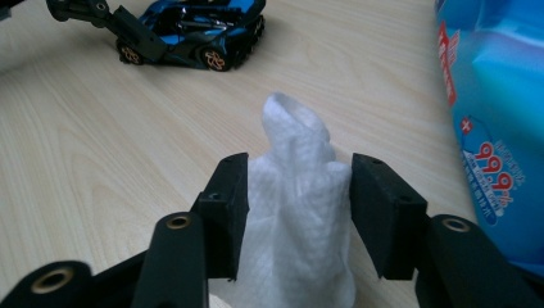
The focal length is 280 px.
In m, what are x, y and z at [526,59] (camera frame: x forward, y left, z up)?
(0.103, -0.095, 0.035)

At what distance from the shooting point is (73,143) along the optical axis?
0.695 feet

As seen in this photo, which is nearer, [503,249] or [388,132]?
[503,249]

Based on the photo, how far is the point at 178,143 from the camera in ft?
0.616

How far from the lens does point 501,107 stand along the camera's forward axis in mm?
104

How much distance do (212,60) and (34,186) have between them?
0.155 m

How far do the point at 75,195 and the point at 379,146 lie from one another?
0.192 metres

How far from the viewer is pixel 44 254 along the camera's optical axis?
0.160m

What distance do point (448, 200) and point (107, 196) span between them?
0.191m

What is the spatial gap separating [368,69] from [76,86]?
0.257 m

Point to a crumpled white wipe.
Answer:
(298, 212)

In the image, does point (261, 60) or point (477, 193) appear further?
point (261, 60)

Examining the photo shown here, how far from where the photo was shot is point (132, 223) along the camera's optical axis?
15.9 cm

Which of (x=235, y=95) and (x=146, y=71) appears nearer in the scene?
(x=235, y=95)

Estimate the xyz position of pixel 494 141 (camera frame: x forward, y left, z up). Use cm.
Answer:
(10.9, -8.8, 0.5)

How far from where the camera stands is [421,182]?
0.136 meters

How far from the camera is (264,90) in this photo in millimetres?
199

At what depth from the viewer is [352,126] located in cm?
16.5
